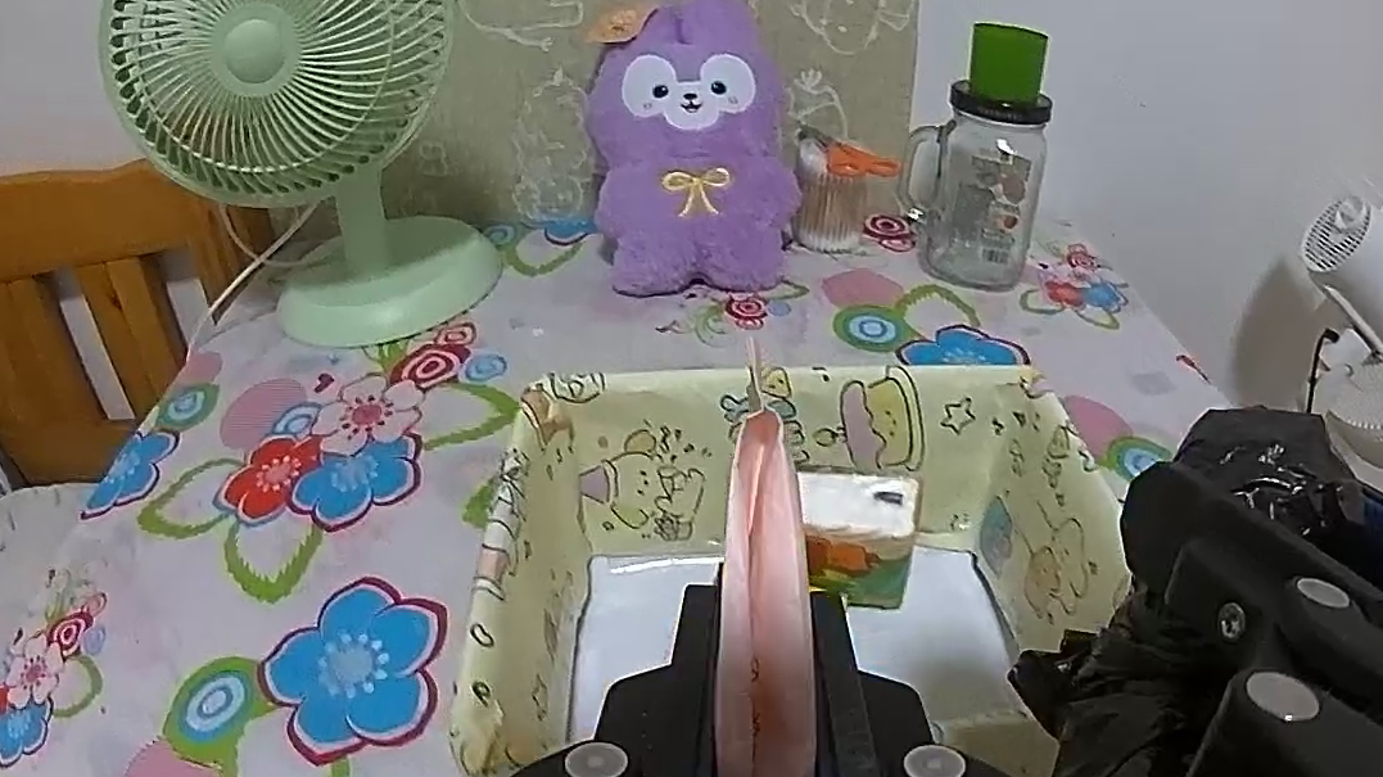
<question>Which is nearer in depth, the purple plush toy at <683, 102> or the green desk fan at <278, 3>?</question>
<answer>The green desk fan is nearer.</answer>
